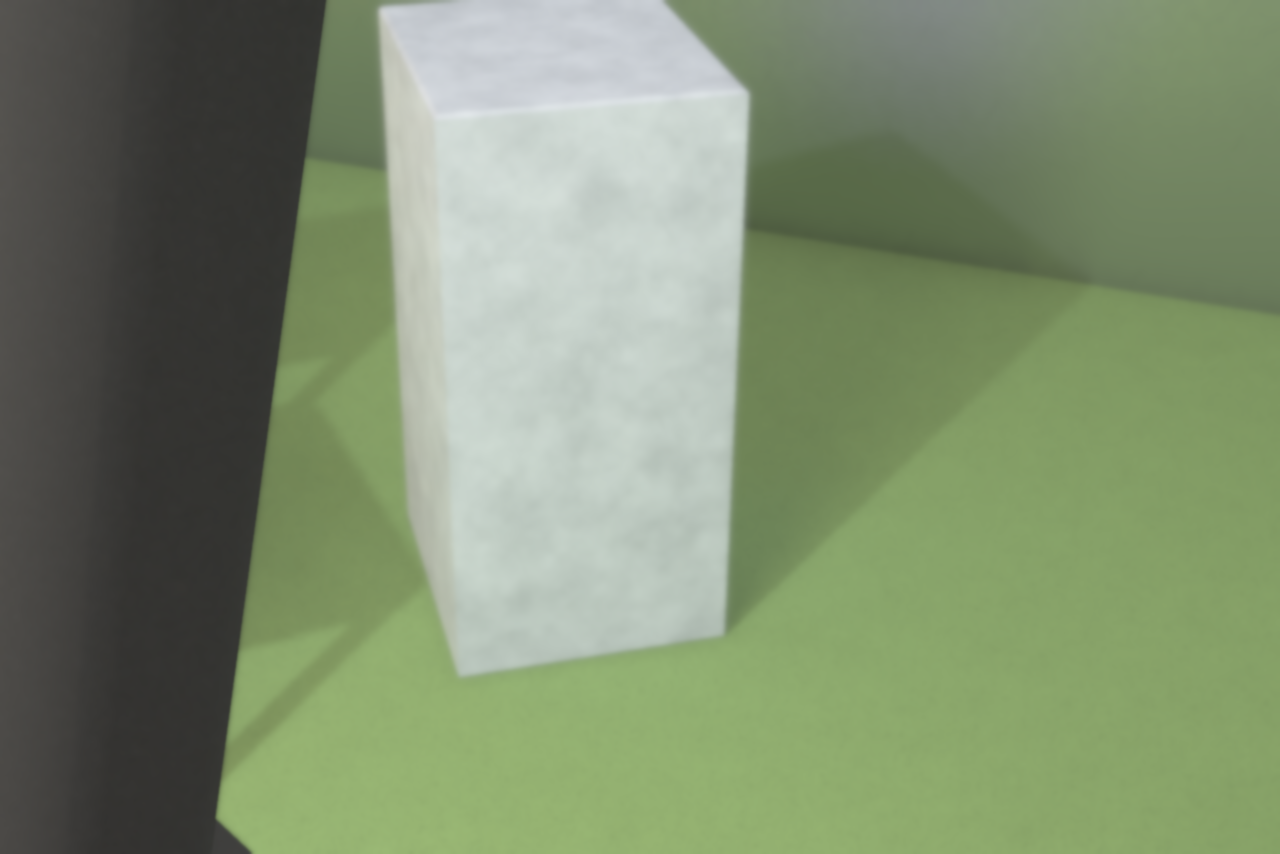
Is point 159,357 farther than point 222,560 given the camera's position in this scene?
No

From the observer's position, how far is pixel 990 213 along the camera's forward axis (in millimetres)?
3000

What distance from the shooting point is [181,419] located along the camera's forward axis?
0.285 meters

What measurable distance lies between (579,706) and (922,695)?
0.385 metres

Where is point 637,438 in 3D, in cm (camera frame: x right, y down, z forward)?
(-0.3, 1.2, 199.2)

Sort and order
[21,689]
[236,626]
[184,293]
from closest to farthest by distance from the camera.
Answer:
1. [184,293]
2. [21,689]
3. [236,626]

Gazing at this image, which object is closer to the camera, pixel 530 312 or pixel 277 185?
pixel 277 185

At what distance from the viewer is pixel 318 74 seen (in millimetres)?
3321

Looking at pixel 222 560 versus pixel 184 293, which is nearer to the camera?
pixel 184 293

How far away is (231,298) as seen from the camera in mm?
280

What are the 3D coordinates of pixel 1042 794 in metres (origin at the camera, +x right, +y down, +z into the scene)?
(0.422, 0.385, 1.935)

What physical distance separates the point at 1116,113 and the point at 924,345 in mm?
473

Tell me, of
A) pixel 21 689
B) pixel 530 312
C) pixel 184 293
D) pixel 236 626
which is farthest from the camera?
pixel 530 312

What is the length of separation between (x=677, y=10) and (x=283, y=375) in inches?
35.48

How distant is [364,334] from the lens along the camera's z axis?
9.226 ft

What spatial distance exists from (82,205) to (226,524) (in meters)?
0.067

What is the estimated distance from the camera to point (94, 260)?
0.868 ft

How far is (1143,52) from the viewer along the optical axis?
2.792 meters

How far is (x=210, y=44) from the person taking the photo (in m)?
0.253

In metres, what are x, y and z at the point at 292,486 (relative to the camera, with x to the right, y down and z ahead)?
(-0.458, 0.078, 2.435)

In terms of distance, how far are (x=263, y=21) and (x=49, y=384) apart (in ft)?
0.210

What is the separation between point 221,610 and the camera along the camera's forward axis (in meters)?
0.318

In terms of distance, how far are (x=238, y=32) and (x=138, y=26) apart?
1.4 centimetres
